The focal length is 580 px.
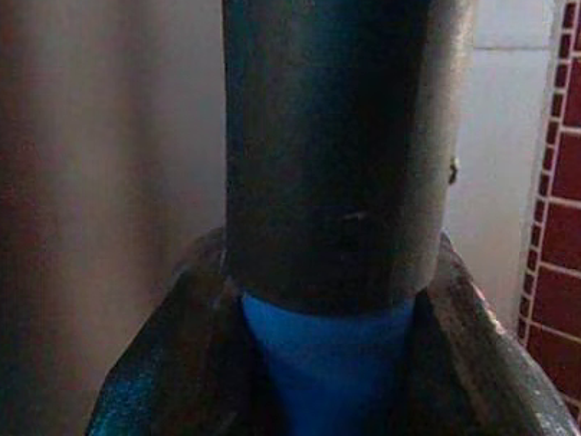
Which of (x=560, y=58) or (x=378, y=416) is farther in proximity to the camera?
(x=560, y=58)

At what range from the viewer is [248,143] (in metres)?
0.061

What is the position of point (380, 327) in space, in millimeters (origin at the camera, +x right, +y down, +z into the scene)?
(10, 12, 65)

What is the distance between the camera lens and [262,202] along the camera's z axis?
0.061m

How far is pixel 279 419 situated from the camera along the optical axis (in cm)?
7.2

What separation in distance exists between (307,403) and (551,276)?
442 mm

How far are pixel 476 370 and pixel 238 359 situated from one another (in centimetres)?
2.5

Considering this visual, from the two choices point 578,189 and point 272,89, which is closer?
point 272,89

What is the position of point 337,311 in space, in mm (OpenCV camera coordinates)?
(5, 10, 63)

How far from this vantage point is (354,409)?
0.070m

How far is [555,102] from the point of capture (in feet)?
1.421

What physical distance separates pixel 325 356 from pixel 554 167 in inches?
16.82

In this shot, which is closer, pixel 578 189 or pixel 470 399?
pixel 470 399

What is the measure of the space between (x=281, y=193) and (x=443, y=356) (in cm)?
2.5

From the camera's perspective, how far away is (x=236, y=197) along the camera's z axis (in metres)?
0.065

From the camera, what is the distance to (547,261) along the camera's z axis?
1.515 ft

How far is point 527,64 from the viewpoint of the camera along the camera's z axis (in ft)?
1.530

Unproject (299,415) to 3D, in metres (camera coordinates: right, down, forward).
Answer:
(0.001, 0.024, 0.070)

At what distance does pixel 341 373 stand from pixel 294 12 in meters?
0.039

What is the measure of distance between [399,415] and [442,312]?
0.047 ft

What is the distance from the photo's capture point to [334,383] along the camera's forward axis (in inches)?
2.66
